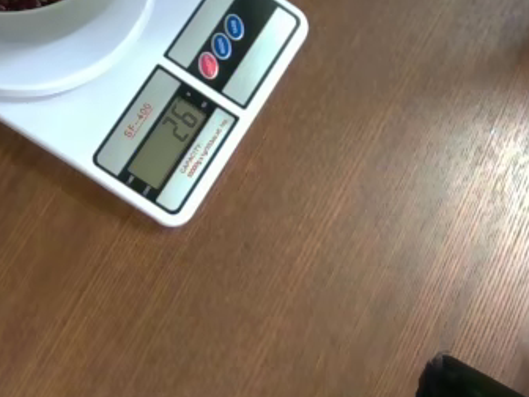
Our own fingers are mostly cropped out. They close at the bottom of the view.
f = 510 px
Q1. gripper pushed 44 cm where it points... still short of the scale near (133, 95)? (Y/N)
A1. N

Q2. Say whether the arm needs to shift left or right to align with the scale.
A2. left

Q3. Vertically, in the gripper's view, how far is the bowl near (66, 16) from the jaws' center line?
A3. up: 4.2 cm

